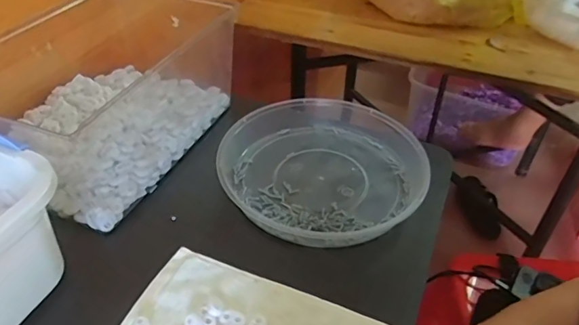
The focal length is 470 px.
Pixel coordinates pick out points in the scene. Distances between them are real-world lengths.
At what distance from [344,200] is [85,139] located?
311 mm

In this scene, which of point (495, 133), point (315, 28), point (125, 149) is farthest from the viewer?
point (495, 133)

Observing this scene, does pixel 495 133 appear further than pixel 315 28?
Yes

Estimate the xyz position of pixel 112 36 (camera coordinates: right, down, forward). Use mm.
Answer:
(-263, -188, 702)

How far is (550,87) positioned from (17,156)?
786 mm

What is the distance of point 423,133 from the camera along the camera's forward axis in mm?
2041

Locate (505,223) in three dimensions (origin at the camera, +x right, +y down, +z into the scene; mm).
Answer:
(619, 176, 1349)

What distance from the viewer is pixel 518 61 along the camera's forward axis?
2.739 ft

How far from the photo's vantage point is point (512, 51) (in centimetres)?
87.1

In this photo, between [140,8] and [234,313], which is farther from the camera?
[140,8]

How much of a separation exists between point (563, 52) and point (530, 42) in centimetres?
6.1

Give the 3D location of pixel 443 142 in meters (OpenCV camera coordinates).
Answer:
(0.602, -0.078, 1.836)

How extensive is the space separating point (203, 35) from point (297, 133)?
0.613 ft

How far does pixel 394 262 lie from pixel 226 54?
17.25 inches

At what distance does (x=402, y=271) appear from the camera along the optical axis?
798 millimetres

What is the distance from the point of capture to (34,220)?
0.386 meters

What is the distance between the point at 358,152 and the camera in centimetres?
61.2

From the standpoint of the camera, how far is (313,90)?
177.8cm

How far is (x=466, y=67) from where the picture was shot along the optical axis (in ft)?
2.737

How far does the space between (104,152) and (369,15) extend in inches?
25.39

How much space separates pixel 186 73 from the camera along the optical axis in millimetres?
687

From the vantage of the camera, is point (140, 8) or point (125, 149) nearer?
point (125, 149)

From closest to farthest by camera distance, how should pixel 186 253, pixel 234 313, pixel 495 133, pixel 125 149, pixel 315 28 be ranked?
pixel 234 313
pixel 186 253
pixel 125 149
pixel 315 28
pixel 495 133
